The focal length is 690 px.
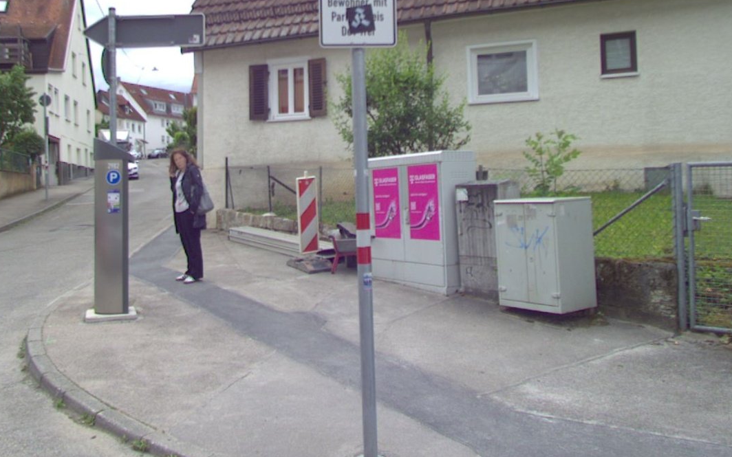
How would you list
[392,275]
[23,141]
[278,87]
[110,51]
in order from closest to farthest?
[110,51] < [392,275] < [278,87] < [23,141]

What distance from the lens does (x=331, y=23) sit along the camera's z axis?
363 cm

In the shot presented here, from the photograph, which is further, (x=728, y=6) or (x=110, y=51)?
(x=728, y=6)

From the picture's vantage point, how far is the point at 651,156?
1213cm

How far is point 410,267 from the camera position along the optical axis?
26.6 feet

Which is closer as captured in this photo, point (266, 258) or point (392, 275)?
point (392, 275)

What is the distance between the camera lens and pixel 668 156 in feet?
39.6

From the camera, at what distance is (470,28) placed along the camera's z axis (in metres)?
12.8

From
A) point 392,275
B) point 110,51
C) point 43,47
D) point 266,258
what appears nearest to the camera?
point 110,51

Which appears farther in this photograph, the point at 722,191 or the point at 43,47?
the point at 43,47

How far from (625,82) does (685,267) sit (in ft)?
21.7

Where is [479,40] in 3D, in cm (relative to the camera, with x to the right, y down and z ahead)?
(208, -337, 1277)

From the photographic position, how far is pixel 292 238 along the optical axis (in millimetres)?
11496

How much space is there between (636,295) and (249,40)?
9436 millimetres

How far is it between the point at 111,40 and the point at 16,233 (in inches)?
442

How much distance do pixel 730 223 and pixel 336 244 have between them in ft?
16.8

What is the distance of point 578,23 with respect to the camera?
40.6 feet

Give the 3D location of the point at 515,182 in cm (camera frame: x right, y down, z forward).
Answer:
(151, -47, 725)

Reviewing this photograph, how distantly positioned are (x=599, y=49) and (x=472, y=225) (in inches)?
250

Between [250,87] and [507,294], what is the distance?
8.47m

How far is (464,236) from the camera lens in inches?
299

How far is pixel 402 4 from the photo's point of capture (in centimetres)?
371

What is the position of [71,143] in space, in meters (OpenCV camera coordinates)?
(-17.49, -4.89, 38.82)
